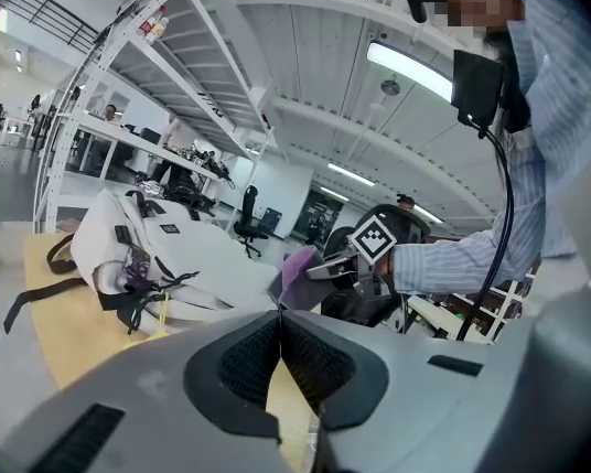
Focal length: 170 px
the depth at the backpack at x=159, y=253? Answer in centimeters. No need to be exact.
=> 25
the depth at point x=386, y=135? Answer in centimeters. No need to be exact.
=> 245
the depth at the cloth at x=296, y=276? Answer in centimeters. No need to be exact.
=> 37
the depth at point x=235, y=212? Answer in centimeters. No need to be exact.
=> 216
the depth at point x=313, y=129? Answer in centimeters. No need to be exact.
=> 322
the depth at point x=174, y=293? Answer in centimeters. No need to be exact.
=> 21
